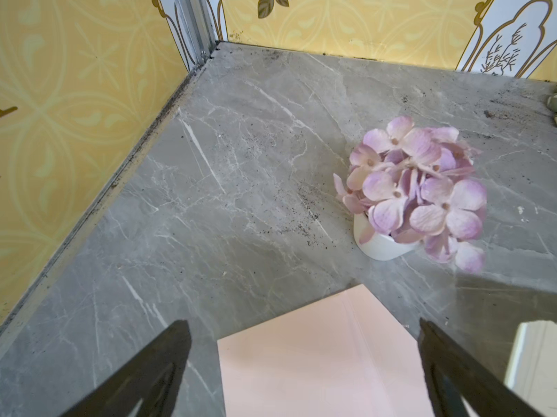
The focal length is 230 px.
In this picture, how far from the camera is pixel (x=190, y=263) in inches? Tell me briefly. The picture puts pixel (x=190, y=263) at a depth of 8.8 in.
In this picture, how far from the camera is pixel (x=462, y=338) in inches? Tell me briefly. The picture puts pixel (x=462, y=338) at a depth of 6.9 in.
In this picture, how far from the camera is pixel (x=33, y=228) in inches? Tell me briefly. The picture puts pixel (x=33, y=228) at a depth of 10.2 in.
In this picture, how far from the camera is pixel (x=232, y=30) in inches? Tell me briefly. The picture puts pixel (x=232, y=30) at a depth of 17.3 in.
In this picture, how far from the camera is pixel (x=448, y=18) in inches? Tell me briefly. The picture puts pixel (x=448, y=18) at a depth of 13.2 in.
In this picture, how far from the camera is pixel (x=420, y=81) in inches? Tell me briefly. The picture puts pixel (x=420, y=81) at a depth of 13.5 in.
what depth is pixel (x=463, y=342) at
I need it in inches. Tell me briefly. In camera coordinates, pixel (x=463, y=342) has a depth of 6.8 in.
